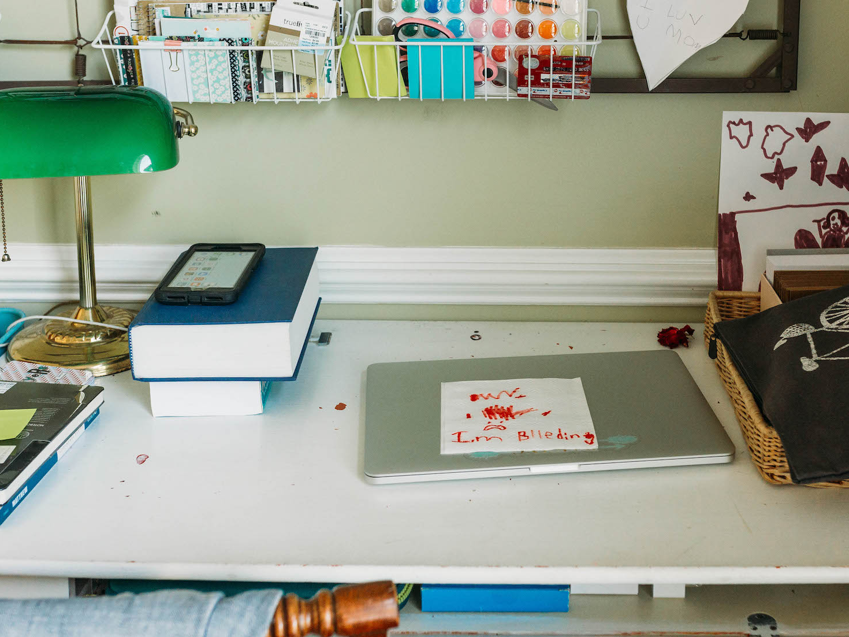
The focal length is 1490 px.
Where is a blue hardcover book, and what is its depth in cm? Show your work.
Location: (233, 326)
Endpoints: (131, 366), (316, 294)
Size in pixels = √((316 - 131)² + (366 - 294)²) = 199 px
Actual size ≈ 21.3 cm
Distance from the camera = focal length × actual size / size in pixels = 1490 × 21.3 / 199 = 159.5 cm
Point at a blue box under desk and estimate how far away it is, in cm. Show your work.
Location: (493, 598)
Endpoints: (419, 597), (567, 599)
Size in pixels = √((567 - 419)² + (599 - 597)²) = 148 px
Actual size ≈ 14.0 cm
Distance from the camera = focal length × actual size / size in pixels = 1490 × 14.0 / 148 = 140.9 cm
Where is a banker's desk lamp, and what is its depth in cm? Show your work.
Location: (78, 155)
Endpoints: (67, 88), (81, 368)
Size in pixels = √((81 - 67)² + (368 - 88)²) = 280 px
Actual size ≈ 29.3 cm
Distance from the camera = focal length × actual size / size in pixels = 1490 × 29.3 / 280 = 155.9 cm
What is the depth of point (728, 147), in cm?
182.6
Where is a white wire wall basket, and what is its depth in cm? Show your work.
Location: (471, 63)
Endpoints: (344, 63), (591, 60)
Size in pixels = √((591 - 344)² + (63 - 60)²) = 247 px
Actual size ≈ 28.9 cm
Distance from the camera = focal length × actual size / size in pixels = 1490 × 28.9 / 247 = 174.3 cm
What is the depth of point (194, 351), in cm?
159.5
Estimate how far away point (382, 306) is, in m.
1.92
